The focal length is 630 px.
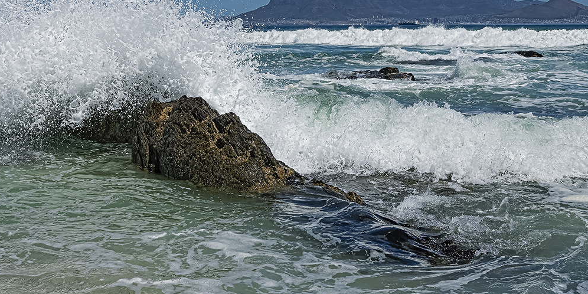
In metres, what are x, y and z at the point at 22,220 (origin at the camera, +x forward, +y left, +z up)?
(4.58, 2.01, -0.54)

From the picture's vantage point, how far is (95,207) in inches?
196

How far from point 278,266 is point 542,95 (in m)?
10.1

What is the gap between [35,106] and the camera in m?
7.29

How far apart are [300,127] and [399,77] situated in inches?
332

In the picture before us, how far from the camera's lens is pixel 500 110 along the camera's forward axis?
35.2 feet

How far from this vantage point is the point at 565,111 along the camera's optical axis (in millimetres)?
10374

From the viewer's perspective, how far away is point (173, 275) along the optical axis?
3.62 metres

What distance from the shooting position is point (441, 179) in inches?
254

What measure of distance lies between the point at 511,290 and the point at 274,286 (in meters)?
1.30

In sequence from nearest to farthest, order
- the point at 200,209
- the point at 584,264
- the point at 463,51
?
the point at 584,264
the point at 200,209
the point at 463,51

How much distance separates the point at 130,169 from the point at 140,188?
31.2 inches

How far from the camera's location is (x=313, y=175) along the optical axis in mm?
6772

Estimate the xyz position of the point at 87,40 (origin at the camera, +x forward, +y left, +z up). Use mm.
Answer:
(7477, 2512, 1293)

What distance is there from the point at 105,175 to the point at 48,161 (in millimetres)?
936

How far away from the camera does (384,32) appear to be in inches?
1659

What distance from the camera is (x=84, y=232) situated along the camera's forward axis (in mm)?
4342

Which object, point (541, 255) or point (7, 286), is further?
point (541, 255)

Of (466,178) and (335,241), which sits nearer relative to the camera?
(335,241)

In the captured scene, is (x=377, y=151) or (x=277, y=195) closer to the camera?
(x=277, y=195)

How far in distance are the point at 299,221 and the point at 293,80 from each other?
11.2 meters

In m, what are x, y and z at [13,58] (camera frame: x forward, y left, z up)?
(7.26, 3.32, 1.04)

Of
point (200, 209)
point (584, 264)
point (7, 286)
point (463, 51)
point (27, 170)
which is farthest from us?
point (463, 51)
